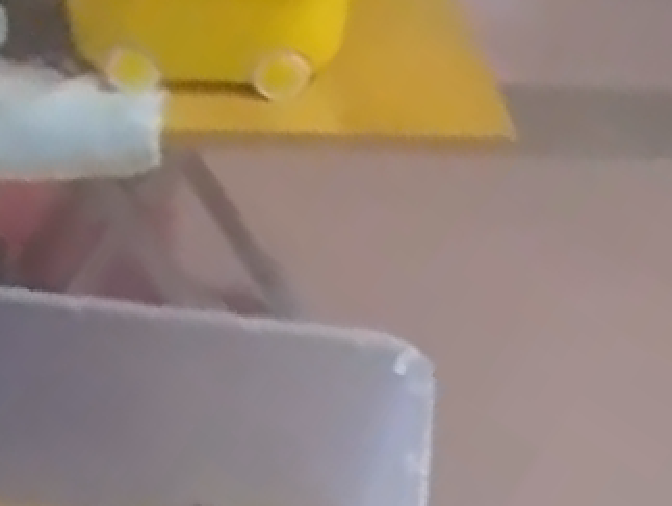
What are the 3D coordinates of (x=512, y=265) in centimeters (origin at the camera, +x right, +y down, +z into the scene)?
(21.5, 1.5, 157.5)

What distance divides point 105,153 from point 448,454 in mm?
766

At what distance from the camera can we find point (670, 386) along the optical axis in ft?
5.046

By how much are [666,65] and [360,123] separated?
6.524ft

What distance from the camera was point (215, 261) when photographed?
1.277 m

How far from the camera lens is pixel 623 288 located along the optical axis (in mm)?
1595

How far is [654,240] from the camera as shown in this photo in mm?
1641

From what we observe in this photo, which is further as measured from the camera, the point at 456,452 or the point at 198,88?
the point at 456,452

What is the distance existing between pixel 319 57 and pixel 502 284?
64.9 cm

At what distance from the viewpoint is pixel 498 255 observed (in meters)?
1.575

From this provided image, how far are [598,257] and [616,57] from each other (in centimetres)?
134.2

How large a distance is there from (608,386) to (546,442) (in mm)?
101

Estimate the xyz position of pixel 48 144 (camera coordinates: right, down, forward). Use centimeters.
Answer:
(-20.7, -7.8, 90.0)

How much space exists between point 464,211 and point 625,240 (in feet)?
0.693

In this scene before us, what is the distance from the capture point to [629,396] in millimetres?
1534

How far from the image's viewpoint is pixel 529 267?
1584 mm

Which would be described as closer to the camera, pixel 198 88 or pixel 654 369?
pixel 198 88

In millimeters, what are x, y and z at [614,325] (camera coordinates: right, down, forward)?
(338, 89, 1577)

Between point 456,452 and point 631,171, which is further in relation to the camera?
point 631,171

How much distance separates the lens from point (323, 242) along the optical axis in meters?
1.533

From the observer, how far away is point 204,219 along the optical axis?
1.252 m

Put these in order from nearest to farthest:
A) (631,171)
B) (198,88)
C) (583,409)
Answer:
1. (198,88)
2. (583,409)
3. (631,171)

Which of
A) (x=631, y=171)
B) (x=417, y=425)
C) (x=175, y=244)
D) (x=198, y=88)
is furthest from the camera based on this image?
(x=631, y=171)
